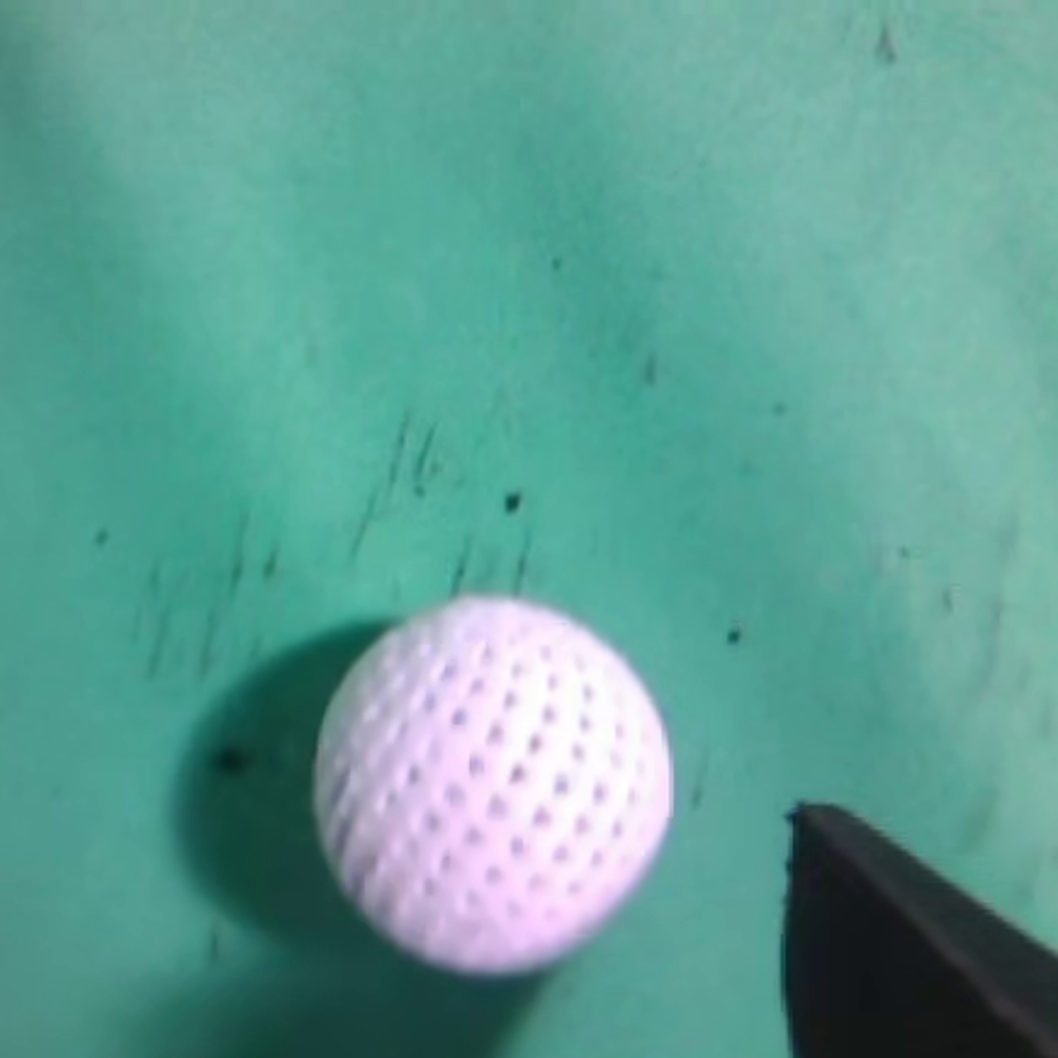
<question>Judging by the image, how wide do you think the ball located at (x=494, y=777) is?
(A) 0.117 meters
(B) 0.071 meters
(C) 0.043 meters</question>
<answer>(C) 0.043 meters</answer>
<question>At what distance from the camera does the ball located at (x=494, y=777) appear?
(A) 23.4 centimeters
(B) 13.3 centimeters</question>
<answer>(B) 13.3 centimeters</answer>
